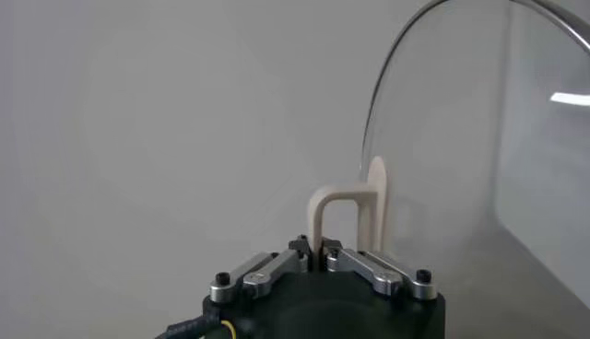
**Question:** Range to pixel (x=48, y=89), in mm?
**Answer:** It's about 615 mm away.

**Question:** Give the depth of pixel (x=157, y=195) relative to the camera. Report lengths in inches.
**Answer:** Around 25.9 in.

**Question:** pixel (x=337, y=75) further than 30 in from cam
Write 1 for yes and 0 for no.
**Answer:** 0

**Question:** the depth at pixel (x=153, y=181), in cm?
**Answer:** Depth: 64.9 cm.

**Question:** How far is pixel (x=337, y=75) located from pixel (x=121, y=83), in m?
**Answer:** It's about 0.423 m.

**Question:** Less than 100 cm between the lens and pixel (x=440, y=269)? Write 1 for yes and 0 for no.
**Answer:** 1

